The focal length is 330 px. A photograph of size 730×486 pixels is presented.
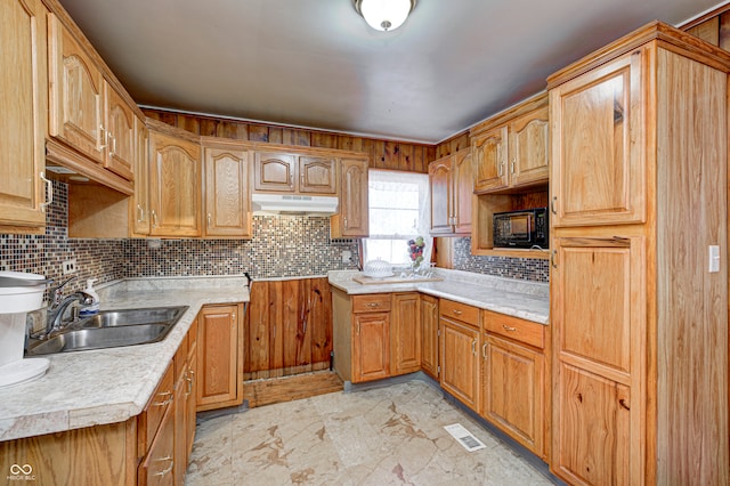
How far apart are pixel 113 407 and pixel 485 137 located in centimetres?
267

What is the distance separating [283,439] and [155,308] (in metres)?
1.22

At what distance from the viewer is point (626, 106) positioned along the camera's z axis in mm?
1474

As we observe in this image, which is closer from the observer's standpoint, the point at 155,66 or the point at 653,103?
the point at 653,103

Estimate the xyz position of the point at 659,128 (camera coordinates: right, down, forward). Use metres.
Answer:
(1.24, -0.48, 1.39)

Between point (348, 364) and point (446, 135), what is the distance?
2.68m

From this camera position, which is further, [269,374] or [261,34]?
[269,374]

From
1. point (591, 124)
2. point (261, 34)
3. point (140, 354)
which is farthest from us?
point (261, 34)

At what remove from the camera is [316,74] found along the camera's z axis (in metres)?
2.42

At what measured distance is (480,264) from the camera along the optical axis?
3273mm

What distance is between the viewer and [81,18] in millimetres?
1797

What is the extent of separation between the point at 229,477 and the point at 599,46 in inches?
135

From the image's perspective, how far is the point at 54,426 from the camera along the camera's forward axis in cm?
86

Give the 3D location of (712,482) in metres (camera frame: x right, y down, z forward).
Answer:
(1.64, 1.13, 1.57)

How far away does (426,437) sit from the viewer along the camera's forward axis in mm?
2289

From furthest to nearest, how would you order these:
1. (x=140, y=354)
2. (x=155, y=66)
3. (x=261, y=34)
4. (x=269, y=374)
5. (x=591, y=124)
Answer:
(x=269, y=374), (x=155, y=66), (x=261, y=34), (x=591, y=124), (x=140, y=354)

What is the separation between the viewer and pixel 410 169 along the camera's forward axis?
12.9 ft

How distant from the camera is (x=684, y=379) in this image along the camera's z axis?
4.83 ft

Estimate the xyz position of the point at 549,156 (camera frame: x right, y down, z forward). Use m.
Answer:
(1.08, -0.50, 1.94)

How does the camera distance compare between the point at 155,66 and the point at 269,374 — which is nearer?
the point at 155,66

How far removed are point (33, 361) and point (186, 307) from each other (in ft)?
3.44

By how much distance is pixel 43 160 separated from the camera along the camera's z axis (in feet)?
3.66

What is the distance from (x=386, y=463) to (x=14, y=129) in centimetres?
231
